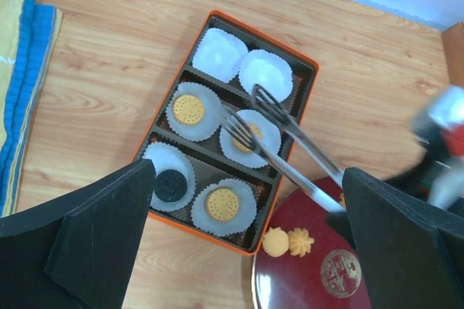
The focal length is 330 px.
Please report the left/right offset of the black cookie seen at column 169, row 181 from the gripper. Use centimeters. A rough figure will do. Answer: 11 left
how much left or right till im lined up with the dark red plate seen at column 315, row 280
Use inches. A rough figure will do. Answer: 4 right
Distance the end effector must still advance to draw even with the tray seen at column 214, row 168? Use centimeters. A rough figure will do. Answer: 19
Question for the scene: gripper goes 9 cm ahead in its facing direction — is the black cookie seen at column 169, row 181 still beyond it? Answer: yes
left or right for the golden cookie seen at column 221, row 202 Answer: left
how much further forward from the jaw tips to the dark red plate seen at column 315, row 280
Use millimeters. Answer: 63
